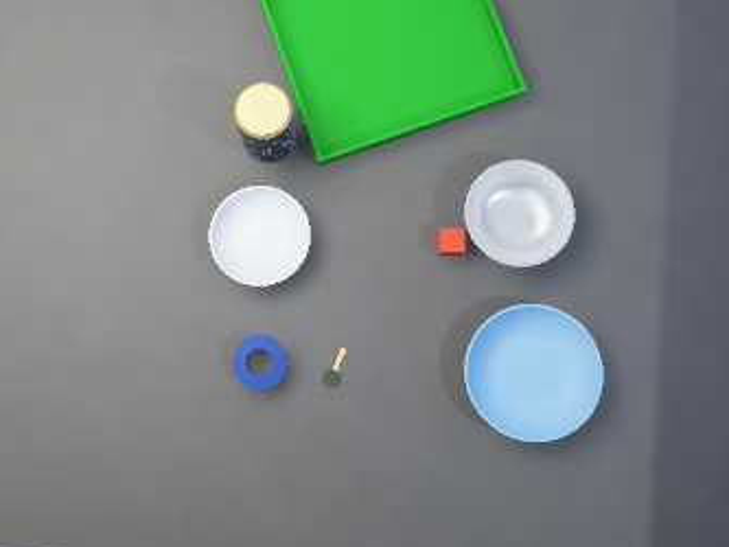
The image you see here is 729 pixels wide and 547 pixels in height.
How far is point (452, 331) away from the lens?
1137 millimetres

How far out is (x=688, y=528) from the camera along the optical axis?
1.120m

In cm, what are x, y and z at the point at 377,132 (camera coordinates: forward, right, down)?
(116.0, 1.6, -17.6)

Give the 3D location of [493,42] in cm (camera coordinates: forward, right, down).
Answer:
(118.0, 16.1, -29.0)

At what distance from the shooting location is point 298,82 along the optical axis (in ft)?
3.821

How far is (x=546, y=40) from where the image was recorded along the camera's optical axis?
118.6cm

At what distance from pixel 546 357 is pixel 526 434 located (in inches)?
3.77

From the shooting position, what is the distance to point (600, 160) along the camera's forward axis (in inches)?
46.05

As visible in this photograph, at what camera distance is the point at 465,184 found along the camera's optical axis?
1160 mm

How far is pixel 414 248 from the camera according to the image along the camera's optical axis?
1.147 m

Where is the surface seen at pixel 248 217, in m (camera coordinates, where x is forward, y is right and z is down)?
(1.140, -0.143, -0.069)

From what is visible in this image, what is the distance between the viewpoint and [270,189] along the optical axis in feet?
3.673

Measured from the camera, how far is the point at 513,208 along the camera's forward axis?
1.154 metres
